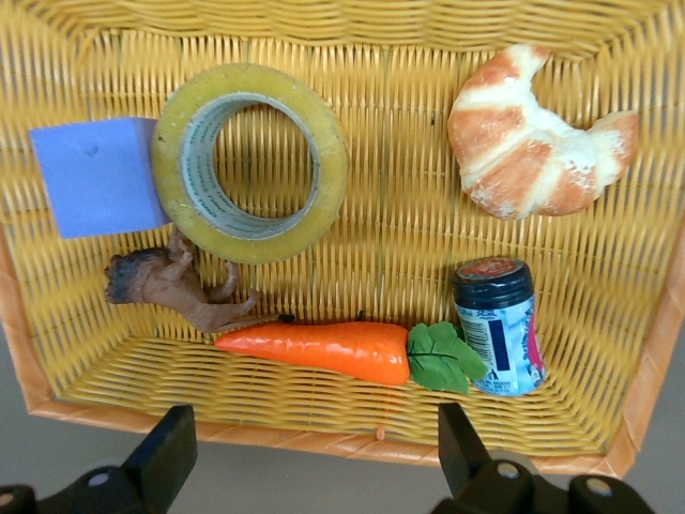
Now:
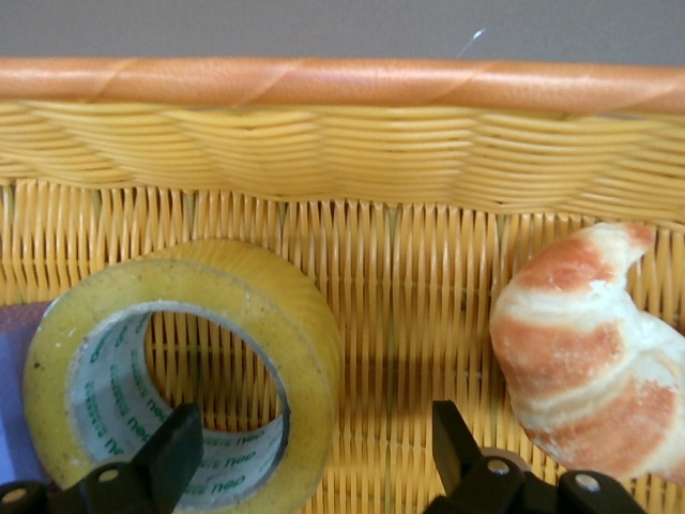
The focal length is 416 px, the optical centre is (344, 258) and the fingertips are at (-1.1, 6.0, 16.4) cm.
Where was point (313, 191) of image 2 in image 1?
[332, 35]
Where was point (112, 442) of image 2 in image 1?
[202, 201]
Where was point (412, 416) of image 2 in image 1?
[397, 204]
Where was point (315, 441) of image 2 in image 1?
[334, 185]
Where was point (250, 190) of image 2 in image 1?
[289, 35]
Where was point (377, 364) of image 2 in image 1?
[374, 167]
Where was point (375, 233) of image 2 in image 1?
[373, 69]
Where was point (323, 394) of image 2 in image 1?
[340, 154]
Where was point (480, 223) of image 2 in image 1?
[445, 59]
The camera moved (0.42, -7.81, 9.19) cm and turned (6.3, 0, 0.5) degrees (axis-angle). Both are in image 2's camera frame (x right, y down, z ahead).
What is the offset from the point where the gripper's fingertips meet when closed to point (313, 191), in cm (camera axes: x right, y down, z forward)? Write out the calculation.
In image 1: (332, 35)
Lens distortion: small
Corrected for the turn = (332, 35) rotated by (-6.3, 0, -0.5) degrees = (331, 91)
Parallax in y = 91 − 191 = -100 px
Pixels from centre = 91 − 258 = -167 px
Depth = (focal length × move down − pixels from centre × move ahead) / parallax = (416 × (-7.81) − (-167) × 9.19) / (-100) = (-3248.96 − (-1534.73)) / (-100) = -1714.23 / (-100) = 17.1 cm
Right of the camera = (x − centre x) × depth / focal length = (313 − 344) × 17.1 / 416 = -1.3 cm
Down from the camera = (y − centre y) × depth / focal length = (191 − 258) × 17.1 / 416 = -2.8 cm
From the fingertips = (right, down, depth) − fingertips = (-1.3, -2.8, 17.1) − (-1.1, 6.0, 16.4) = (-0.2, -8.8, 0.7) cm
Is that point where the fingertips would close? no
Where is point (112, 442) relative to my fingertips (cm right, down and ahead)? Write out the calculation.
In image 1: (202, 201)
Lens distortion: small
Corrected for the turn = (202, 201) rotated by (-6.3, 0, -0.5) degrees = (203, 248)
Parallax in y = 248 − 442 = -194 px
Pixels from centre = 248 − 258 = -10 px
Depth = (focal length × move down − pixels from centre × move ahead) / parallax = (416 × (-7.81) − (-10) × 9.19) / (-194) = (-3248.96 − (-91.9)) / (-194) = -3157.06 / (-194) = 16.3 cm
Right of the camera = (x − centre x) × depth / focal length = (112 − 344) × 16.3 / 416 = -9.1 cm
Down from the camera = (y − centre y) × depth / focal length = (442 − 258) × 16.3 / 416 = 7.2 cm
From the fingertips = (right, down, depth) − fingertips = (-9.1, 7.2, 16.3) − (-1.1, 6.0, 16.4) = (-8.0, 1.2, -0.1) cm
Is that point where the fingertips would close? no
